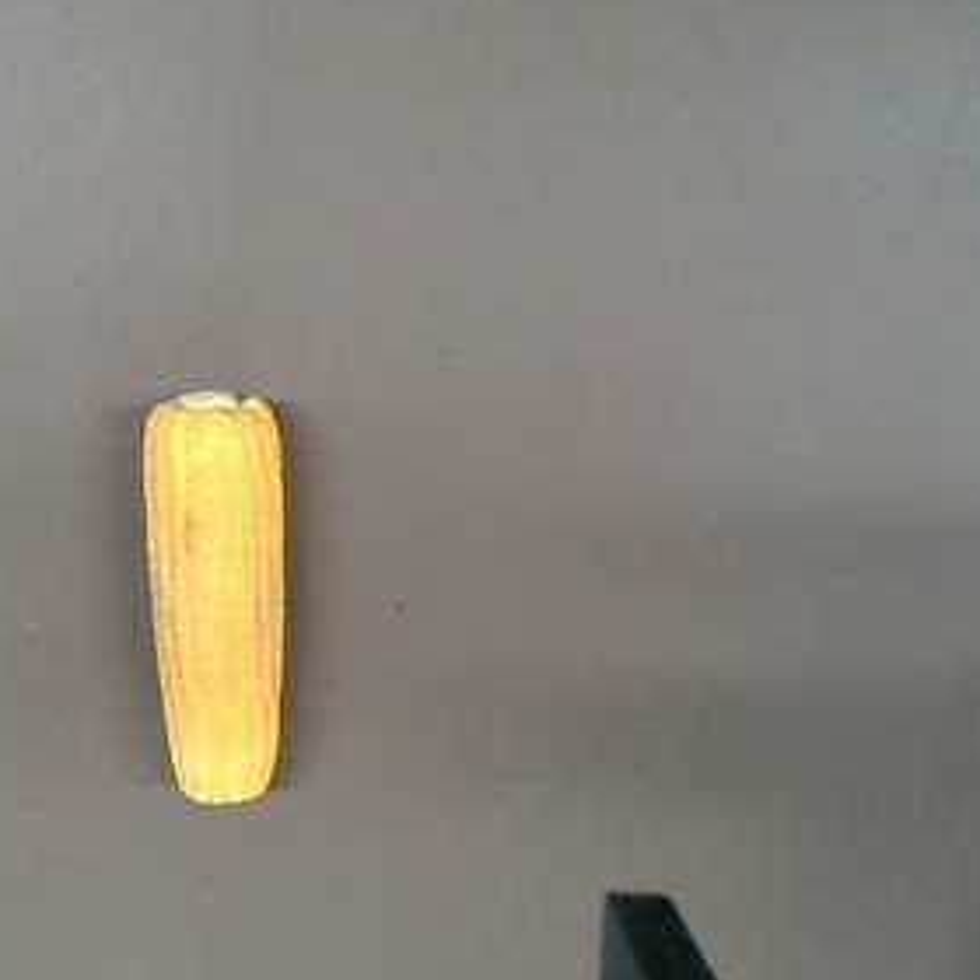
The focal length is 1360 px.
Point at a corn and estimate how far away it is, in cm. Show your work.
Pixel: (208, 442)
Opposite edges: (213, 393), (213, 803)
Size in pixels = 803 - 393 = 410 px
True size ≈ 15.7 cm
Depth = focal length × true size / size in pixels = 1360 × 15.7 / 410 = 52.1 cm
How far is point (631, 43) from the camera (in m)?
0.502
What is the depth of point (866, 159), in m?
0.505
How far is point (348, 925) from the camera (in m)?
0.556
